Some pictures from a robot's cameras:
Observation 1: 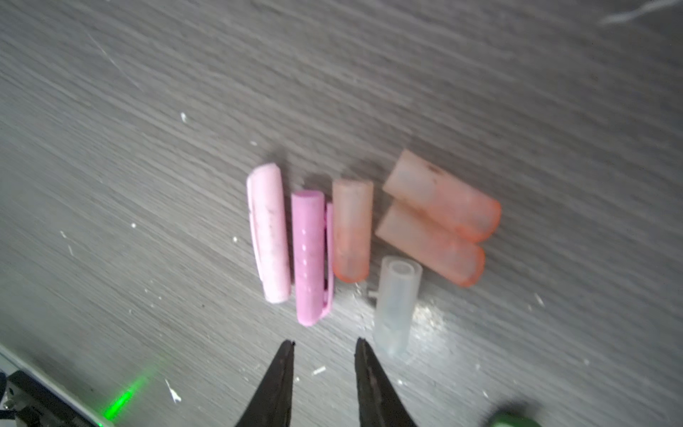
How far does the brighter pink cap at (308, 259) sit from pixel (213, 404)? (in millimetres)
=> 148 mm
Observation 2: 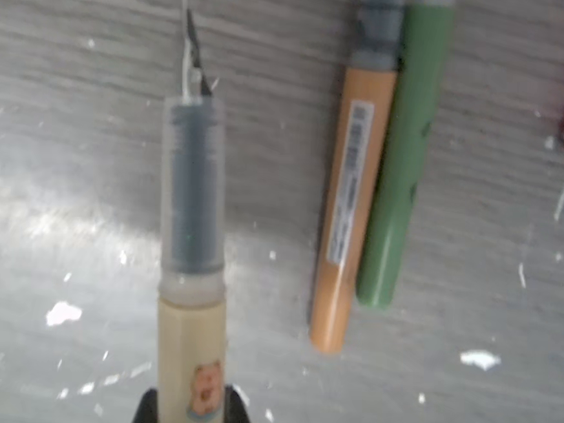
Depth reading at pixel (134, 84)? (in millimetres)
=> 107 mm
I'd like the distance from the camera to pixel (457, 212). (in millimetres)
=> 141 mm
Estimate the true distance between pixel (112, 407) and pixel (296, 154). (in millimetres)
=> 102 mm
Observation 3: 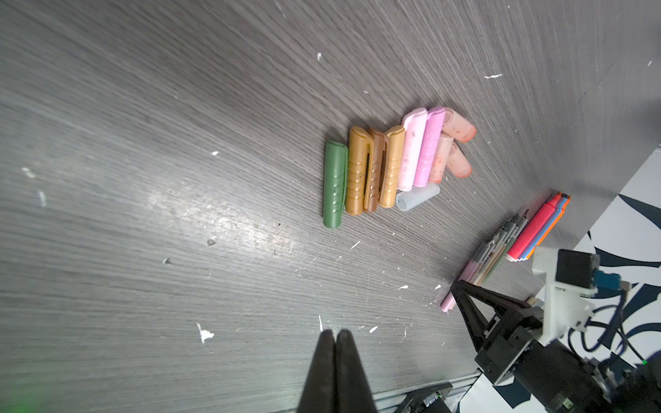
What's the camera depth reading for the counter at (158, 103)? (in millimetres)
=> 113 mm
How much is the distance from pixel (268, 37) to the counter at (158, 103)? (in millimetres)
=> 58 mm
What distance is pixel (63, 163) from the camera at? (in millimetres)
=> 107 mm
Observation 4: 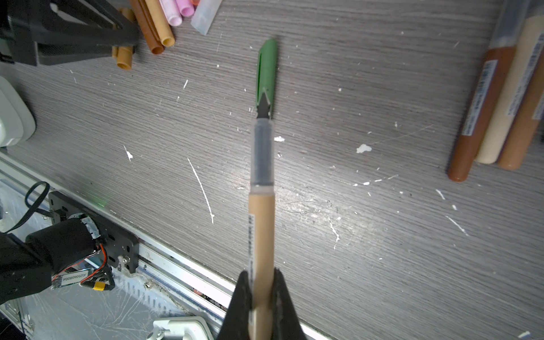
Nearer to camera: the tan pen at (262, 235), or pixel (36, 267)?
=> the tan pen at (262, 235)
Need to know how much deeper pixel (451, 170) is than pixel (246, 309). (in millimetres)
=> 67 mm
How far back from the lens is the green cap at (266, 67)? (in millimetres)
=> 159 mm
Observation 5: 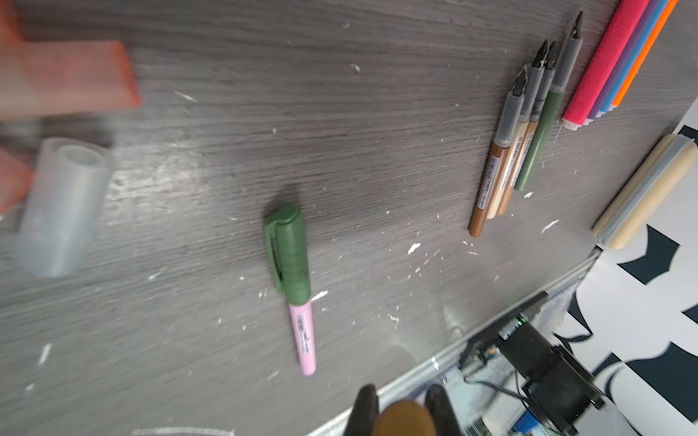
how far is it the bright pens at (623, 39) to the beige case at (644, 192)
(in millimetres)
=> 337 mm
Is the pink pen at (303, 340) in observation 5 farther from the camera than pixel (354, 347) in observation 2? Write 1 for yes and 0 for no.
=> 1
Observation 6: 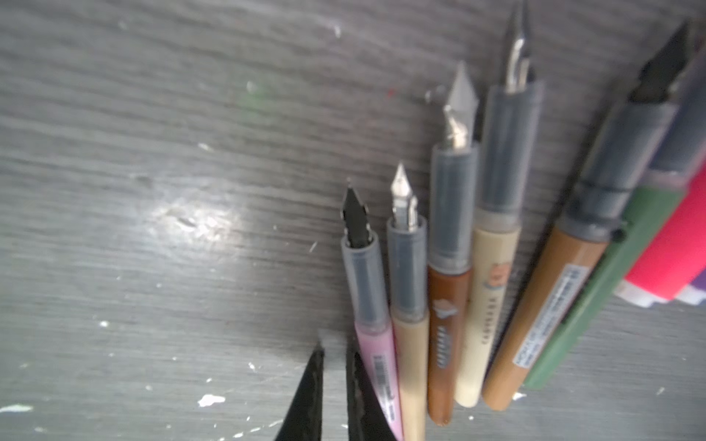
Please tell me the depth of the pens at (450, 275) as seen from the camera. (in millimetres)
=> 66 mm
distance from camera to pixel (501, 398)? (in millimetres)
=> 103 mm
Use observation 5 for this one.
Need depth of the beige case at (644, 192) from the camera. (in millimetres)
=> 421 mm
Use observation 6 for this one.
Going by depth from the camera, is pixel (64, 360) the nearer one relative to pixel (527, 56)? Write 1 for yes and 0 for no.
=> 0
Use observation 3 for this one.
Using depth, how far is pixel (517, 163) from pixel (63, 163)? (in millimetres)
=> 382 mm
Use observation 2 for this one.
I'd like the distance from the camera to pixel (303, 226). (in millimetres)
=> 133 mm
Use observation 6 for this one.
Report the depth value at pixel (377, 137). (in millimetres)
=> 61 mm
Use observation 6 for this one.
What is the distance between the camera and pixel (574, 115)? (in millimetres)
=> 61 mm
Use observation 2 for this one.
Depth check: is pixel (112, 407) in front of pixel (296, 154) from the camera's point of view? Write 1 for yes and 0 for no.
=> 0
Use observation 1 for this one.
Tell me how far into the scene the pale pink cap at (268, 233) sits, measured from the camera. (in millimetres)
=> 101 mm
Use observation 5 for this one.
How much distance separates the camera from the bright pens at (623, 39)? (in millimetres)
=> 200 mm
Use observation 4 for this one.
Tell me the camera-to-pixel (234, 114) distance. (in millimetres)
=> 192 mm
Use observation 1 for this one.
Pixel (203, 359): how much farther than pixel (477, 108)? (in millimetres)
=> 79 mm
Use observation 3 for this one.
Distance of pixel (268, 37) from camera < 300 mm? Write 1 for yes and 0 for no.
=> 1
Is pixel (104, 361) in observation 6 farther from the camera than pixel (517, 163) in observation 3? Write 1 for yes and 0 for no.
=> 0
